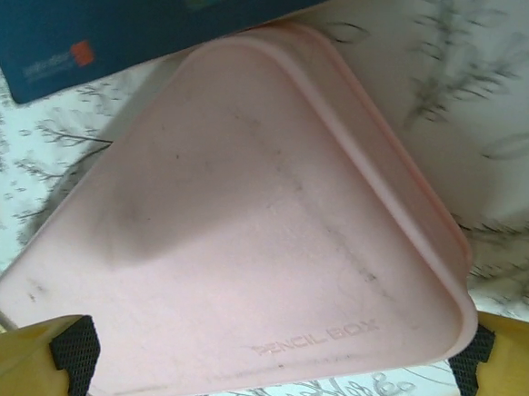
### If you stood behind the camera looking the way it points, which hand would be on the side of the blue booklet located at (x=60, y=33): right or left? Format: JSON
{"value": "left"}

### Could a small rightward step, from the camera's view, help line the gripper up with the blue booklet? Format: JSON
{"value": "no"}

